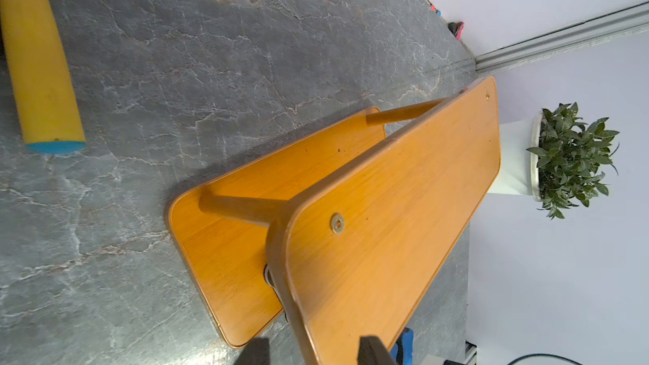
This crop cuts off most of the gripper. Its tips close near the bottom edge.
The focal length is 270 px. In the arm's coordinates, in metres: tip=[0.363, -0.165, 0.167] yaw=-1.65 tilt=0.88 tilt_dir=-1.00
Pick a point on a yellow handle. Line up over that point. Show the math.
Yellow handle: pixel (45, 100)
Going straight down, the gripper lands at: (308, 351)
Error right in the picture: about -0.068 m
Error up in the picture: about 0.099 m
Picture right, in the arm's axes = (cos(yaw), sin(yaw)) = (cos(-1.65), sin(-1.65)) = (-0.079, -0.997)
Picture up, in the arm's axes = (-sin(yaw), cos(yaw)) = (0.997, -0.079)
Move = error right * picture right + error up * picture up = -0.068 * (-0.079, -0.997) + 0.099 * (0.997, -0.079) = (0.104, 0.060) m
Goal = tip + move = (0.363, -0.165) + (0.104, 0.060) = (0.467, -0.105) m
Distance to move = sqrt(0.104^2 + 0.060^2) = 0.120 m
Already lined up (within 0.02 m)? 0.120 >= 0.02, so no
